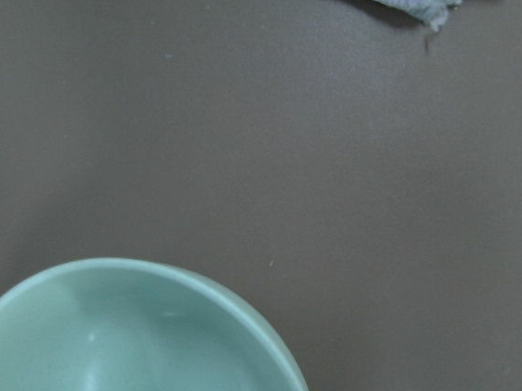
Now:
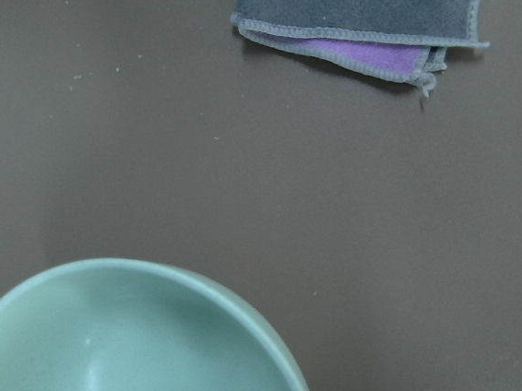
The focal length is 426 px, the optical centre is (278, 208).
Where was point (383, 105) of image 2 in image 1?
[380, 39]
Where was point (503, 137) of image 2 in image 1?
[519, 93]
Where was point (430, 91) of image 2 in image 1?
[439, 27]
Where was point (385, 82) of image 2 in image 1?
[385, 9]
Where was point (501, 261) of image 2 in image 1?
[504, 243]
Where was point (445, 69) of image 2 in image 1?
[460, 4]
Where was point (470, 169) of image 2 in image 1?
[478, 127]
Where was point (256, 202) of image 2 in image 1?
[211, 144]
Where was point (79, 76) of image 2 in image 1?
out of view
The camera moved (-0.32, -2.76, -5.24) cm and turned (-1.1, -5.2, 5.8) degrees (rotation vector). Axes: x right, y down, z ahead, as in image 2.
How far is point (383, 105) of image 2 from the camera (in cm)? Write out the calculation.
Same point in image 1: (380, 39)
Lens distortion: small
With the camera's turn undone = (380, 39) rotated by (1.1, 5.2, -5.8) degrees = (404, 13)
Disparity in y = 13 - 105 = -92 px
Pixels from centre = 13 - 208 = -195 px
Depth = (focal length * move down - pixels from centre * move ahead) / disparity = (426 * (-2.76) - (-195) * (-5.24)) / (-92) = (-1175.76 - 1021.8) / (-92) = -2197.56 / (-92) = 23.9 cm
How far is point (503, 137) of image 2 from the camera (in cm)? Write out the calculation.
Same point in image 1: (519, 93)
Lens distortion: small
With the camera's turn undone = (519, 93) rotated by (1.1, 5.2, -5.8) degrees = (560, 50)
Disparity in y = 50 - 137 = -87 px
Pixels from centre = 50 - 208 = -158 px
Depth = (focal length * move down - pixels from centre * move ahead) / disparity = (426 * (-2.76) - (-158) * (-5.24)) / (-87) = (-1175.76 - 827.92) / (-87) = -2003.68 / (-87) = 23.0 cm
